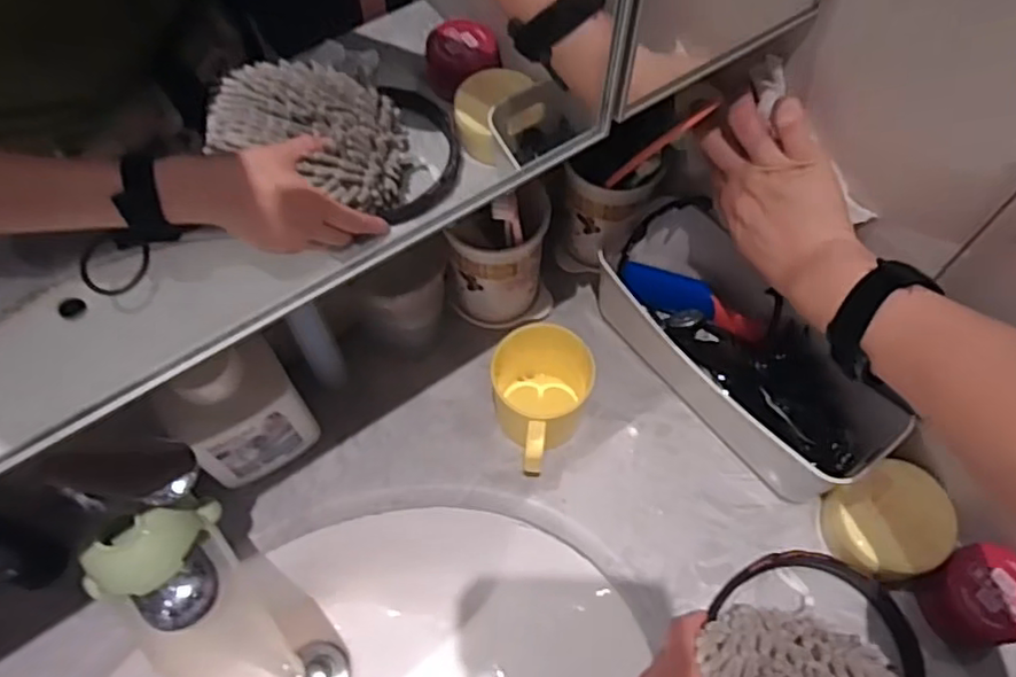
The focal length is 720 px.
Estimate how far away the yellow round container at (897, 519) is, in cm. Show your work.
Edge pixels: (818, 519), (957, 519)
Physical size: about 10.7 cm
Size in pixels = 957 - 818 = 139 px
Depth = focal length * physical size / size in pixels = 720 * 10.7 / 139 = 55.4 cm
